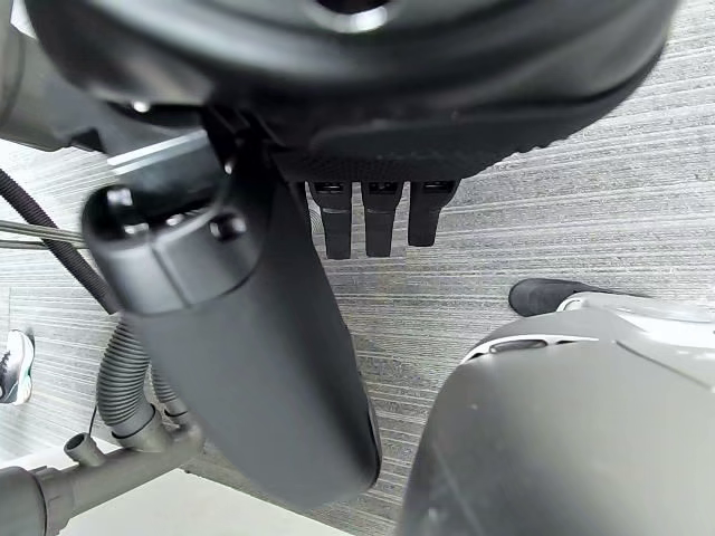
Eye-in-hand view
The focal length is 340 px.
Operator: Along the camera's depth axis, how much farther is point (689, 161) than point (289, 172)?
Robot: About 39.9 cm
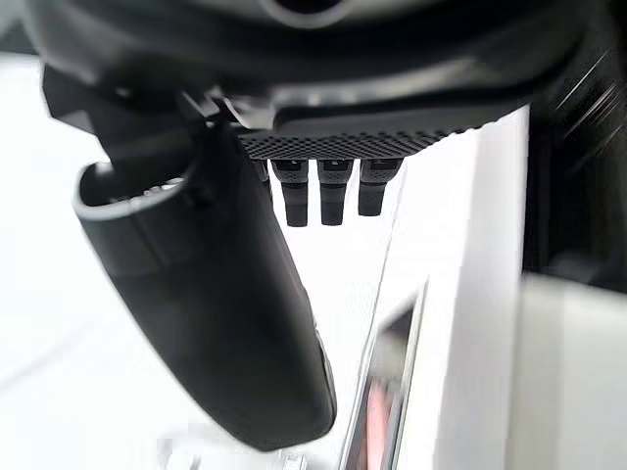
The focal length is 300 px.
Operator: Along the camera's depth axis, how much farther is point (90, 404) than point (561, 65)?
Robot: About 49.1 cm
